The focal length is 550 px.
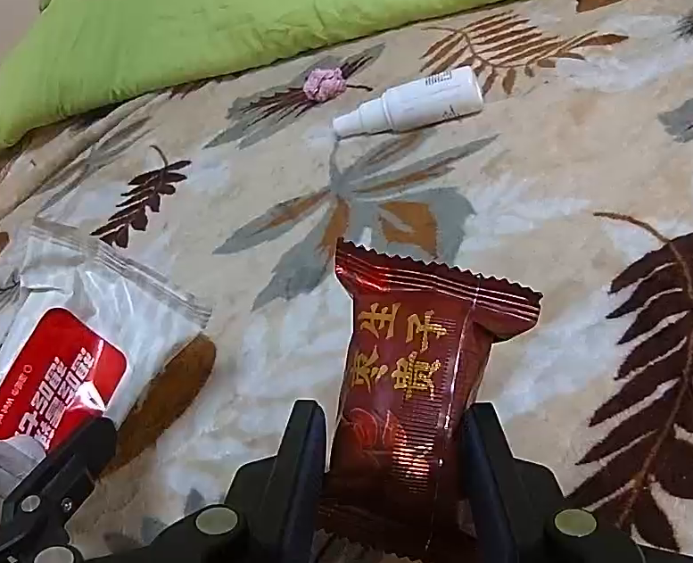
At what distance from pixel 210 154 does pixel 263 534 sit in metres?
0.395

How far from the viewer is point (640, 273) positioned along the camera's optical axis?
7.87 inches

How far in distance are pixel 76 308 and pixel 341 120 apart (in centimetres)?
23.3

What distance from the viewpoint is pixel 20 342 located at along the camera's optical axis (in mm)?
165

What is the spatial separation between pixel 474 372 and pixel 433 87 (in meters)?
0.251

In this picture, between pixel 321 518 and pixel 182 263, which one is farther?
pixel 182 263

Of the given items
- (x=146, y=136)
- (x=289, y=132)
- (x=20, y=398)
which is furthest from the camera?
(x=146, y=136)

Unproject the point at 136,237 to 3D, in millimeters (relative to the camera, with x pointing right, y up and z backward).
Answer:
(-155, 32, -383)

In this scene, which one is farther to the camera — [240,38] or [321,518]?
[240,38]

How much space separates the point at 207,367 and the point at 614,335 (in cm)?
18.4

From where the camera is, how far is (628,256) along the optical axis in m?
0.209

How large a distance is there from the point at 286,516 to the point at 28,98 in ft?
2.446

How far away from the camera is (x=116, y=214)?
0.415m

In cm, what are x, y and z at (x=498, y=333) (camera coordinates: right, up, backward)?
(3.4, -1.2, -12.0)

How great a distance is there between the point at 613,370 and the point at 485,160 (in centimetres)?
15.6

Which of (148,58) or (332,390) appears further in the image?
(148,58)

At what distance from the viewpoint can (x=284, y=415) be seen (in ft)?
0.724

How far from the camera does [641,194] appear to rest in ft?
0.754

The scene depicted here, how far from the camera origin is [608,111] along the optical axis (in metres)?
0.281

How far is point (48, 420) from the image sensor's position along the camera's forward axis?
16.7 cm

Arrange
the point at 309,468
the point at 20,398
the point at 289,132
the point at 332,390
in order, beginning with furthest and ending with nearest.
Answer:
the point at 289,132
the point at 332,390
the point at 20,398
the point at 309,468

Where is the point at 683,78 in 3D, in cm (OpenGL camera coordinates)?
(20.6, 12.7, -27.5)

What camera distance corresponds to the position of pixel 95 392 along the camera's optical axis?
0.179 metres
